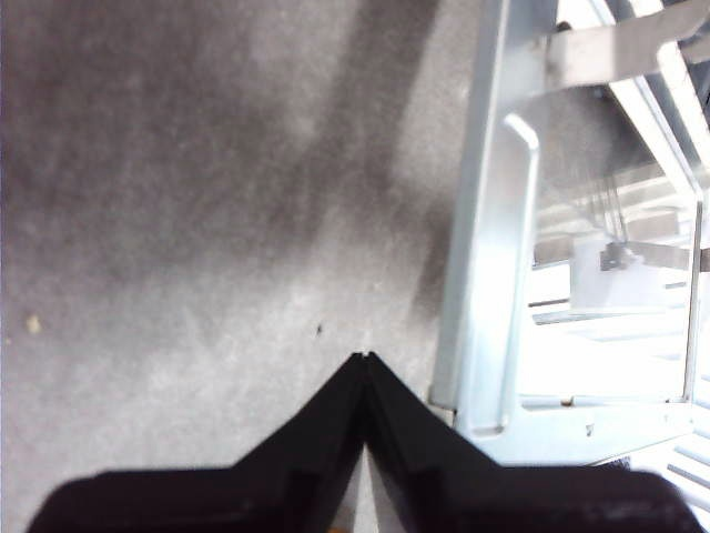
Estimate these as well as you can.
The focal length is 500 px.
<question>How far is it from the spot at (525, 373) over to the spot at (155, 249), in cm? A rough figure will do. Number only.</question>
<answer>19</answer>
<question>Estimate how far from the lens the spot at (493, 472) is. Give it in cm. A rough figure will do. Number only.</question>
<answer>6</answer>
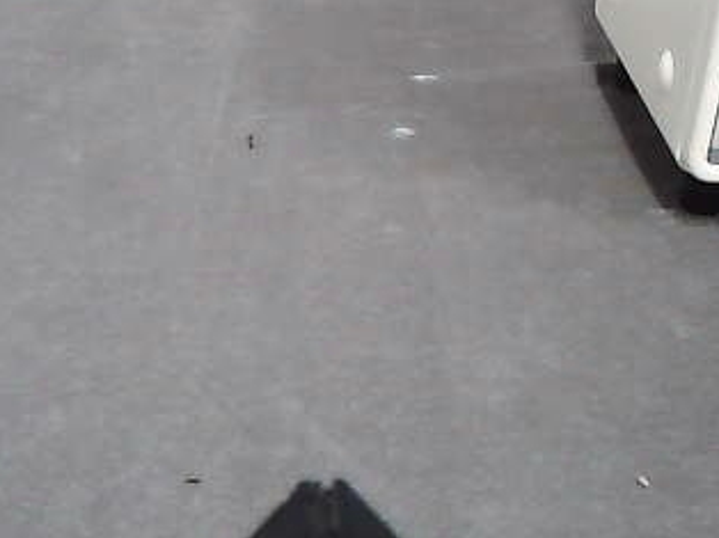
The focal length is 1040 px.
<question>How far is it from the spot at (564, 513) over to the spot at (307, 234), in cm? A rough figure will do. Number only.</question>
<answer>18</answer>
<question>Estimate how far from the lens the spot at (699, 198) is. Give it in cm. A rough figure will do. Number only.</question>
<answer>46</answer>
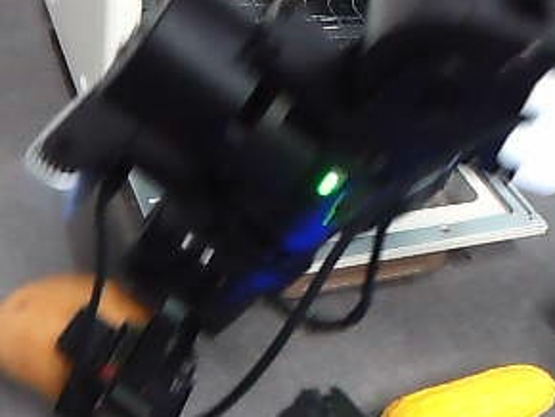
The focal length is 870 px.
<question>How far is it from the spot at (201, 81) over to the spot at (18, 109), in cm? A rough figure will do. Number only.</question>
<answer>41</answer>
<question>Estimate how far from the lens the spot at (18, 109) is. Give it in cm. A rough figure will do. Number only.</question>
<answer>70</answer>
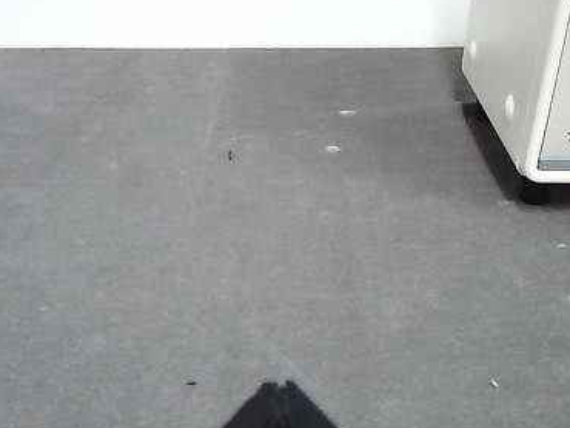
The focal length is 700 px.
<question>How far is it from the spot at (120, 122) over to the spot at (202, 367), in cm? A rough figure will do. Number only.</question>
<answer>31</answer>
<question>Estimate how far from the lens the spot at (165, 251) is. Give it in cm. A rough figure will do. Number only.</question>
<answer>40</answer>
